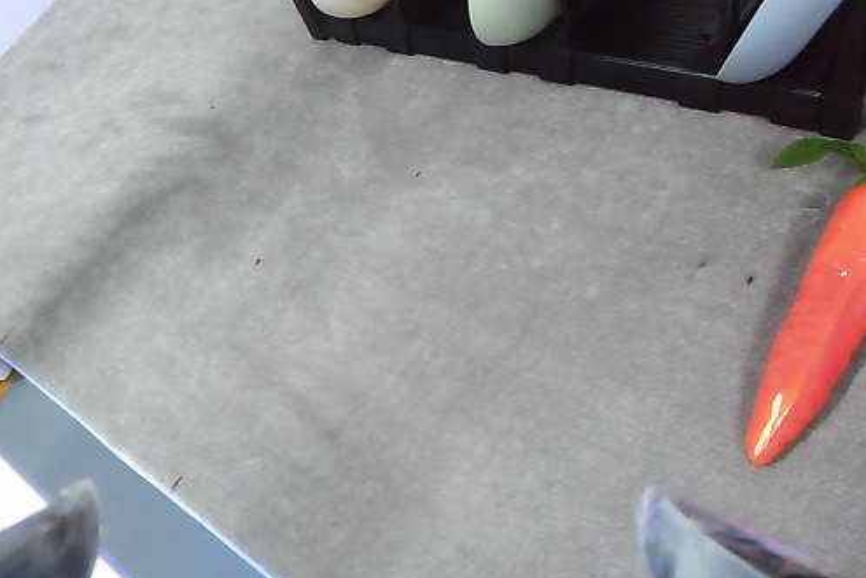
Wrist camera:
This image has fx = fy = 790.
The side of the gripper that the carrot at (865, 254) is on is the right.
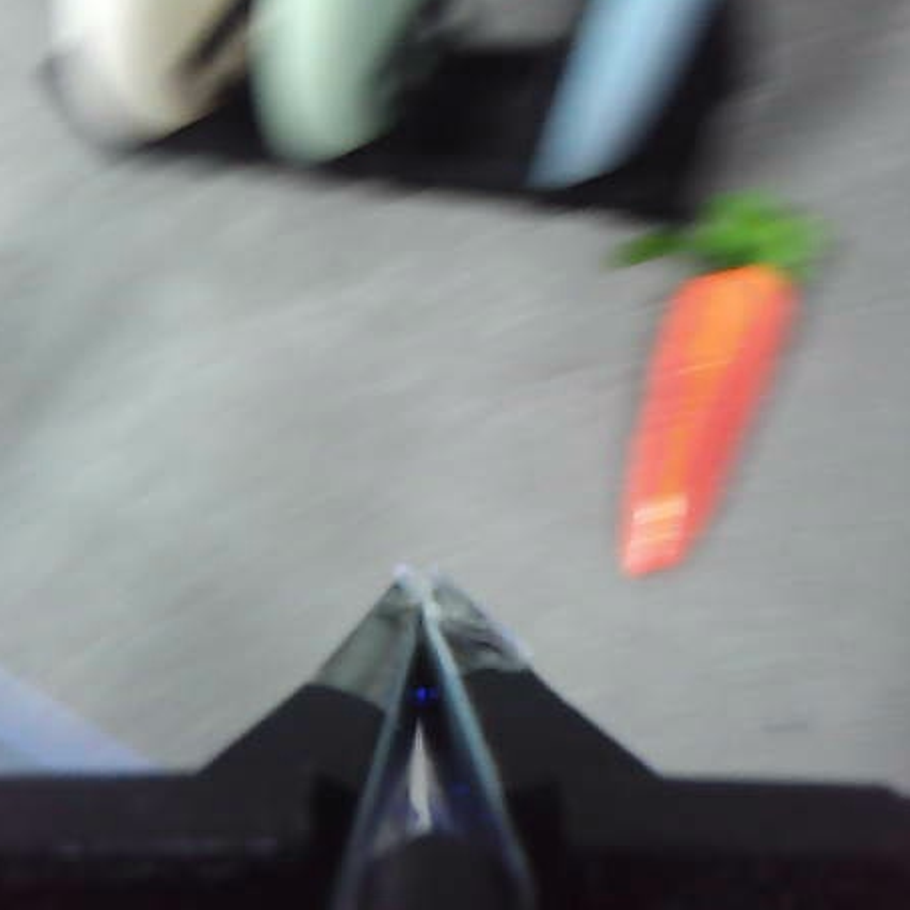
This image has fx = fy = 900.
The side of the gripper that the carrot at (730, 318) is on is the right.
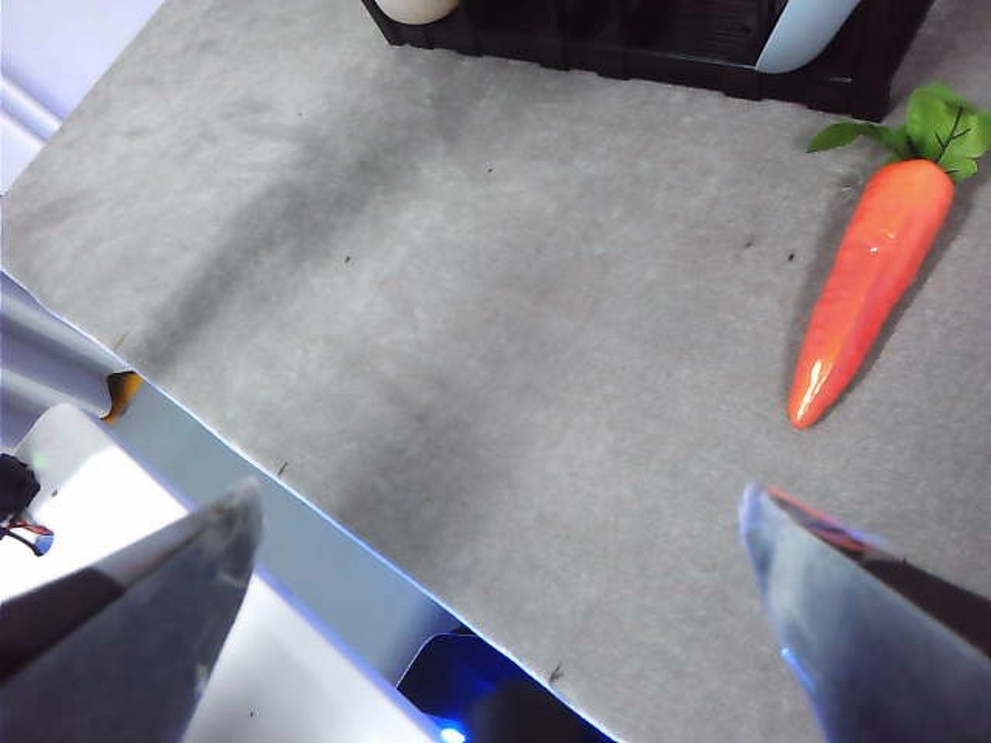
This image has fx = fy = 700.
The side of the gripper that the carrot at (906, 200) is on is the right.
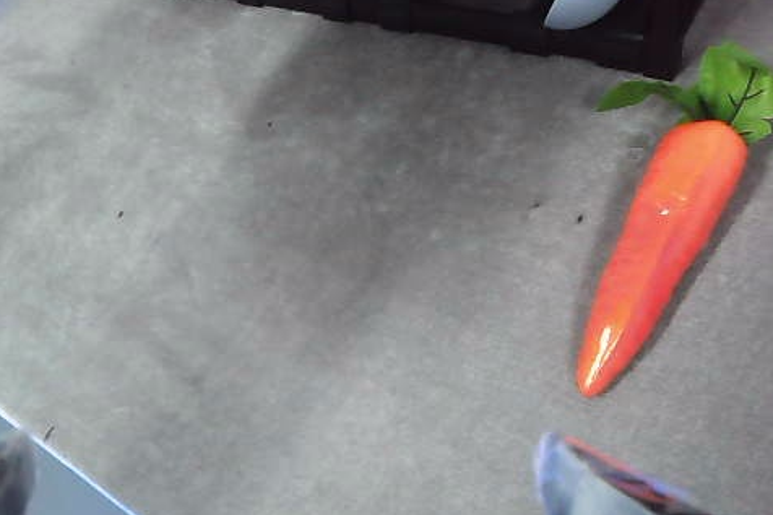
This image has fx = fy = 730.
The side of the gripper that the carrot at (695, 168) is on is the right.
